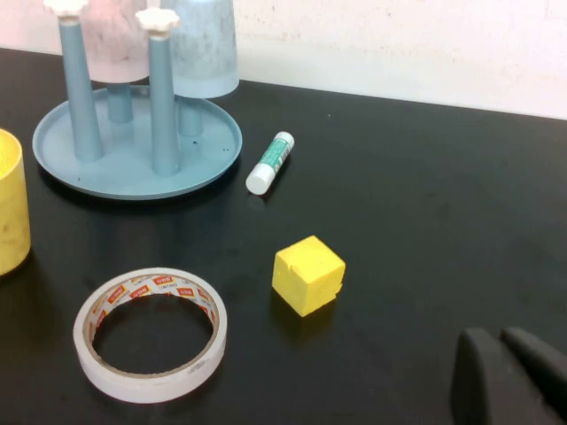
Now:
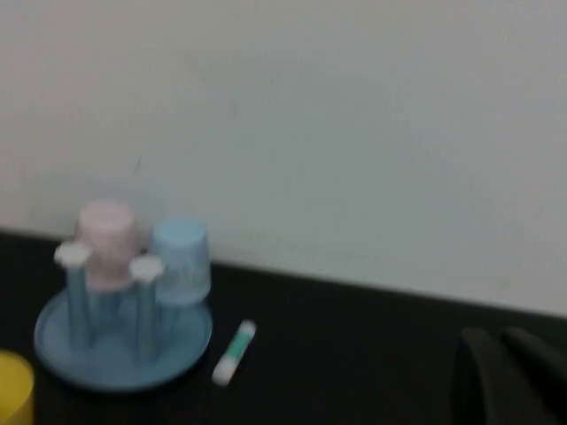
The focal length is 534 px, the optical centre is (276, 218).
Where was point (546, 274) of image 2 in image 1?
out of view
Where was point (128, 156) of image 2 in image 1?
out of view
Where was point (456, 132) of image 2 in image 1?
out of view
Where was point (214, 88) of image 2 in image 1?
out of view
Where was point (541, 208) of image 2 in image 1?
out of view
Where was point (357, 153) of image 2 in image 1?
out of view
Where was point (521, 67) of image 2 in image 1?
out of view
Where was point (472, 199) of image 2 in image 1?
out of view
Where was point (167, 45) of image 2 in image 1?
out of view
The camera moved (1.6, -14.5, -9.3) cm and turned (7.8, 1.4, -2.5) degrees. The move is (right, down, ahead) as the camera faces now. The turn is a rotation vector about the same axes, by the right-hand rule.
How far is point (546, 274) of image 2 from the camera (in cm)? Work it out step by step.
In image 1: out of view, so can't triangulate
Depth by eye ≈ 69.6 cm
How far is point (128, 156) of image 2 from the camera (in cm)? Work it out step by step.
In image 1: out of view, so can't triangulate
Depth by eye ≈ 66.0 cm
